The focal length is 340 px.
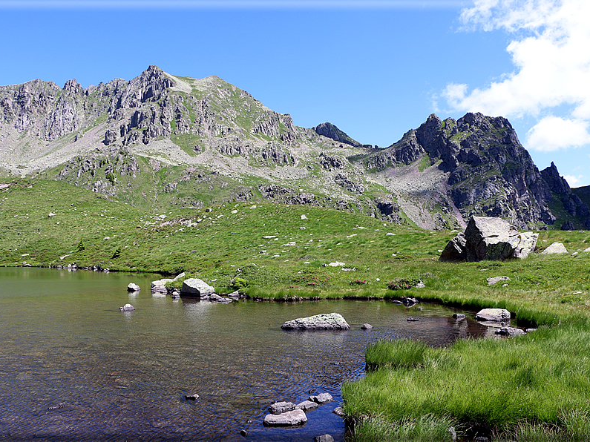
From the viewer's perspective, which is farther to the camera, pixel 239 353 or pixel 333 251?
pixel 333 251

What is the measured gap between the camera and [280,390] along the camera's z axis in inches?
435

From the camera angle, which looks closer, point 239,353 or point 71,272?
point 239,353

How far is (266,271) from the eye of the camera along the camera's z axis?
35393 millimetres

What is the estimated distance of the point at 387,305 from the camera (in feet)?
87.8

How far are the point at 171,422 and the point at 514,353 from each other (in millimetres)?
11719

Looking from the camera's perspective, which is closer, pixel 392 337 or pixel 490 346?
pixel 490 346

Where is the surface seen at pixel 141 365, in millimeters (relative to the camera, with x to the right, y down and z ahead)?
(-6031, 5686, 13282)

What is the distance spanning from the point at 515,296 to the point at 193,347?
2265cm

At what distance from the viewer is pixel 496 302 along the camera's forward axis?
2270 cm

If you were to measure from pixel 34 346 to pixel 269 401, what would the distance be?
40.9ft

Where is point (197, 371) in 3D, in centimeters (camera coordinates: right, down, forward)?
(-365, 566, 1259)

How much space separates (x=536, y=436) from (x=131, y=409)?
1033 cm

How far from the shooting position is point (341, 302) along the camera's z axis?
28.4 m

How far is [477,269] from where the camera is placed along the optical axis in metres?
32.8

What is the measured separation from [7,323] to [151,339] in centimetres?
1034

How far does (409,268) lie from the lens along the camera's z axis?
117 feet

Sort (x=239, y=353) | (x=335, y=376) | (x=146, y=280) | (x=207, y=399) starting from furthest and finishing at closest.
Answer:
(x=146, y=280) > (x=239, y=353) > (x=335, y=376) > (x=207, y=399)

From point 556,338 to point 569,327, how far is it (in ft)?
7.55

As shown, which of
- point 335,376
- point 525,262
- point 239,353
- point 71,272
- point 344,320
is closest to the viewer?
point 335,376

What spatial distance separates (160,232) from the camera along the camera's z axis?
73.2m

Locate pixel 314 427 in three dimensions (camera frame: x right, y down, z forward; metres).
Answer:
(0.52, 5.53, 8.96)

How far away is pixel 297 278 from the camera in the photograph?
33.9 metres
